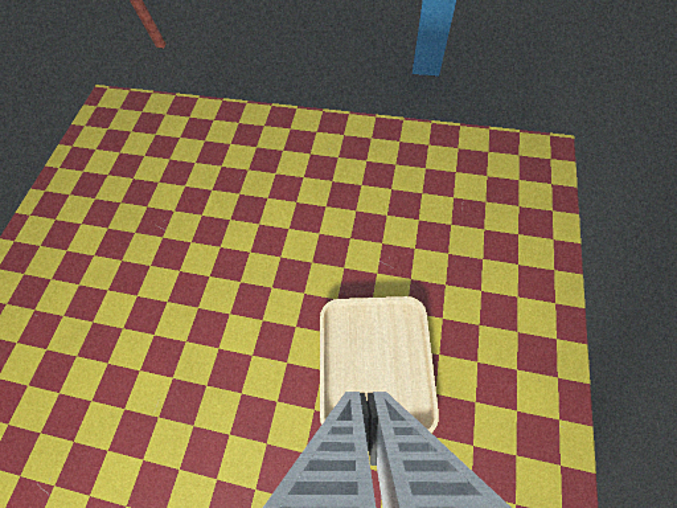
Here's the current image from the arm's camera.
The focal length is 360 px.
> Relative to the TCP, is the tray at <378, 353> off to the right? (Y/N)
Y
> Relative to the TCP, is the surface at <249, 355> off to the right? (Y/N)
N
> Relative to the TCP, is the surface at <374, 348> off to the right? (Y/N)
Y
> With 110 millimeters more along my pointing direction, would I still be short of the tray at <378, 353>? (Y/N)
Y
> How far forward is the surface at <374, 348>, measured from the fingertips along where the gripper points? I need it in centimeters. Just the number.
25.6
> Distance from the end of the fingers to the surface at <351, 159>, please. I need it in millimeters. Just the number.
409
